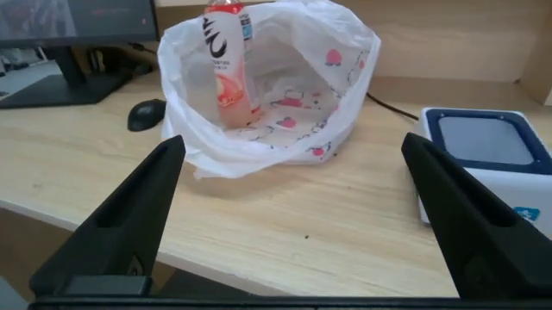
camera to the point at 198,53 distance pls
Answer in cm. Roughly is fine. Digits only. 44
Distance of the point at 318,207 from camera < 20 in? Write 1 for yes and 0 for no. 1
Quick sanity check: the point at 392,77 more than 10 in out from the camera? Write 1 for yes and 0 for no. 1
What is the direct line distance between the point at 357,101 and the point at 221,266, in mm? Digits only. 247
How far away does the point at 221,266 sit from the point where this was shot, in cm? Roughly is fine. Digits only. 25
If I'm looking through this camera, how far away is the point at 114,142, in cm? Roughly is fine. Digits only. 44
